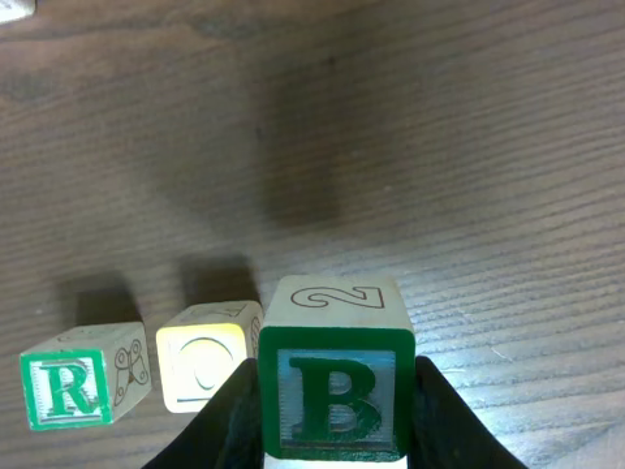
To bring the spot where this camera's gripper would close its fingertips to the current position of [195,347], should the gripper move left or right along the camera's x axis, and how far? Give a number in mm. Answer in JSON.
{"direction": "left", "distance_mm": 41}

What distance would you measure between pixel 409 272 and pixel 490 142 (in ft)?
0.189

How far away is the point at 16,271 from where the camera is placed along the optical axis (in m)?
0.176

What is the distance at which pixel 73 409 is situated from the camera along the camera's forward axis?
0.481ft

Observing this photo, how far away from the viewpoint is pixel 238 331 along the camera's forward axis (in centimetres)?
13.9

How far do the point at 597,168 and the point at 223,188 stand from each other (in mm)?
142

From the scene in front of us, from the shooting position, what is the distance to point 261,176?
0.164 m

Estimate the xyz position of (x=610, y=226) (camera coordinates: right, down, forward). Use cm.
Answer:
(11.3, -0.3, 15.5)

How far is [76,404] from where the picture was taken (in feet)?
0.480

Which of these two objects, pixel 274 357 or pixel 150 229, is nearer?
pixel 274 357

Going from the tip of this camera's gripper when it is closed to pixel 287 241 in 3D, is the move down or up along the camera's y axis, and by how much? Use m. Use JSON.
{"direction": "up", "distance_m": 0.031}

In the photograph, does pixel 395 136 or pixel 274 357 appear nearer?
pixel 274 357

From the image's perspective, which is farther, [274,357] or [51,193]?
[51,193]

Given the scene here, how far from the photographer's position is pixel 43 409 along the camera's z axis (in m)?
0.147

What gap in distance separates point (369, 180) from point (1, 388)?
17.7cm

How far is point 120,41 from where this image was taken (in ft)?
0.534

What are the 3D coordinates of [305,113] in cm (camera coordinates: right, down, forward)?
(-0.3, -4.5, 16.0)

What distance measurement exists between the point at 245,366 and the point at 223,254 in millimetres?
83

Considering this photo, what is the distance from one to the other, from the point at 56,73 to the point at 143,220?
0.217 ft

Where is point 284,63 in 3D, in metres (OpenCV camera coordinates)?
(-0.010, -0.064, 0.159)

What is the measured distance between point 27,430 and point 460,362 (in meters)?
0.183

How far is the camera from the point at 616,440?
6.40 inches

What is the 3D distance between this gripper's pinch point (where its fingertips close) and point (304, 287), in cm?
2.3

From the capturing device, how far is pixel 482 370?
0.539 ft

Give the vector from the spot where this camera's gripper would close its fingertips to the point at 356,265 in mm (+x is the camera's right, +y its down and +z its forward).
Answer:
(15, -22, 69)
